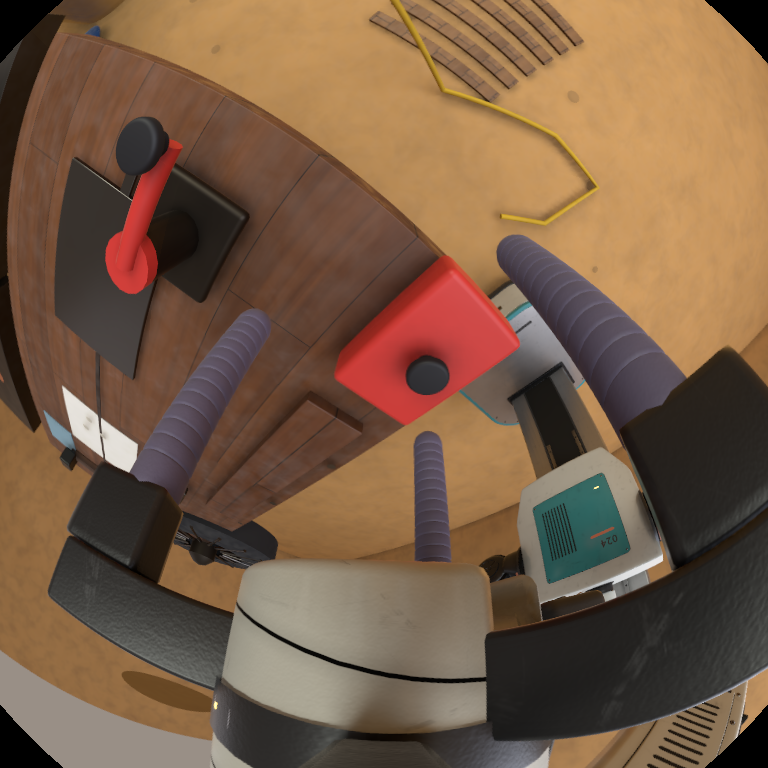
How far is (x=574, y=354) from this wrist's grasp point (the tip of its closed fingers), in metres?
0.093

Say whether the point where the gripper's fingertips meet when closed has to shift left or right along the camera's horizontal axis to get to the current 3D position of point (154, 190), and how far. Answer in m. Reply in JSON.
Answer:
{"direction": "left", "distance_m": 0.172}

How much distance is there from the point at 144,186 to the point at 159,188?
13 millimetres

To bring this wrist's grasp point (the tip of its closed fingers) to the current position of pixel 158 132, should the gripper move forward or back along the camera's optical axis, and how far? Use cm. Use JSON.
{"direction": "back", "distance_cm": 4.5}

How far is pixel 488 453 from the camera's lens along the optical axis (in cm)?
177.9

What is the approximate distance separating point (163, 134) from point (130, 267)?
0.418 ft

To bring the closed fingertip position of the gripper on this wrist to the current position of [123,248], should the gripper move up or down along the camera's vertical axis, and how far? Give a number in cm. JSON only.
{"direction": "up", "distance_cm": 9.2}

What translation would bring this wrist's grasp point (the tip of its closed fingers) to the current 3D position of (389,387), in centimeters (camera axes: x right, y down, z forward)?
(0.0, 2.2, 20.0)

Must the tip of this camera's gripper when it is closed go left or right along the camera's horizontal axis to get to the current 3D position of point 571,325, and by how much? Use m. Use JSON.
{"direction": "right", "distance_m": 0.034}

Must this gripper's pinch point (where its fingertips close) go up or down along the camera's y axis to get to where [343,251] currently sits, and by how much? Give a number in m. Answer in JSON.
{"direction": "up", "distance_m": 0.120}

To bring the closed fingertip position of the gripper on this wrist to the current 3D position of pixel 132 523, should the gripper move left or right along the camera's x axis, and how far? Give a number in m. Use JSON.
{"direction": "left", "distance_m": 0.064}

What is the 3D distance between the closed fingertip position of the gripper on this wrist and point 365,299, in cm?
20.5

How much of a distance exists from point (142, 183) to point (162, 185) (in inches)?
0.65

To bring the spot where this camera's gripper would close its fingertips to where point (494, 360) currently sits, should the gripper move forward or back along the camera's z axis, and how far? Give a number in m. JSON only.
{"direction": "forward", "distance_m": 0.168}

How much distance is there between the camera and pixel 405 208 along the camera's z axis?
0.915m

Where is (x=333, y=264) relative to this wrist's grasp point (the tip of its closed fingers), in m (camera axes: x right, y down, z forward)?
(-0.060, -0.109, 0.162)

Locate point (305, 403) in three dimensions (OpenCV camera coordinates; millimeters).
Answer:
(-109, 27, 409)

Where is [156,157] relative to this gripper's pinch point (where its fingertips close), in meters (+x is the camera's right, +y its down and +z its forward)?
(-0.142, -0.116, -0.034)

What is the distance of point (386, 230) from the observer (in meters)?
0.276

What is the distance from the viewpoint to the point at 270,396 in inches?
17.11
